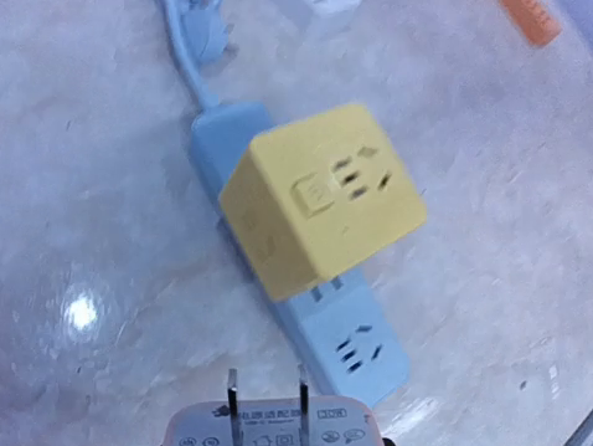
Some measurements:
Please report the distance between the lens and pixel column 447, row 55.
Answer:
About 362 millimetres.
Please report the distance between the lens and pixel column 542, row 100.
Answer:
About 403 millimetres.
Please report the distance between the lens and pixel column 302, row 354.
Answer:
About 218 millimetres.
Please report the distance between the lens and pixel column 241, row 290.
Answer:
About 227 millimetres.
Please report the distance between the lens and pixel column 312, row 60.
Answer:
About 300 millimetres.
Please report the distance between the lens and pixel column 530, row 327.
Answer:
About 292 millimetres.
